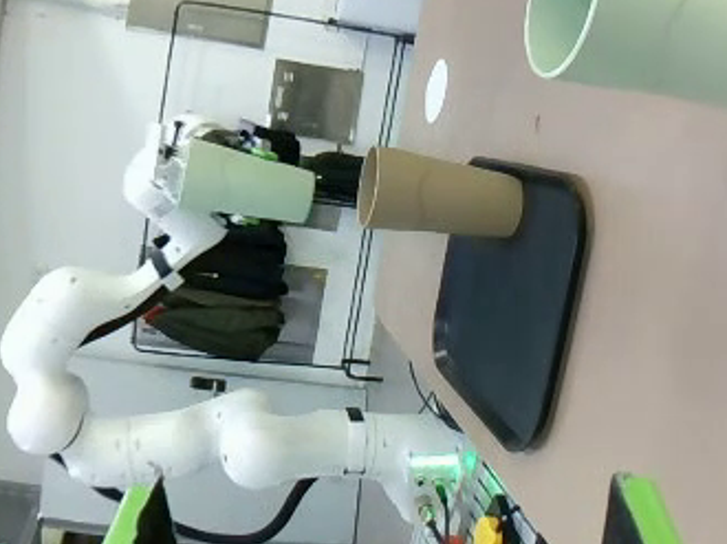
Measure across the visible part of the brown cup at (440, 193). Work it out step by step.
Physical size ≈ 7.0 cm
Edge pixels: (437, 232), (444, 162)
Size in the image = √((444 - 437)² + (232 - 162)²) = 70 px
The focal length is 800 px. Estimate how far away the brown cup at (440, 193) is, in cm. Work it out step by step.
Depth = focal length · physical size / size in the image = 800 · 7.0 / 70 = 80.0 cm
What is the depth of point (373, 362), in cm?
480.5
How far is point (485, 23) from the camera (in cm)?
97.9
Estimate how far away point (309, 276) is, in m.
4.734
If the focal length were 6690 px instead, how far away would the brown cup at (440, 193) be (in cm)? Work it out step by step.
Depth = focal length · physical size / size in the image = 6690 · 7.0 / 70 = 669.0 cm
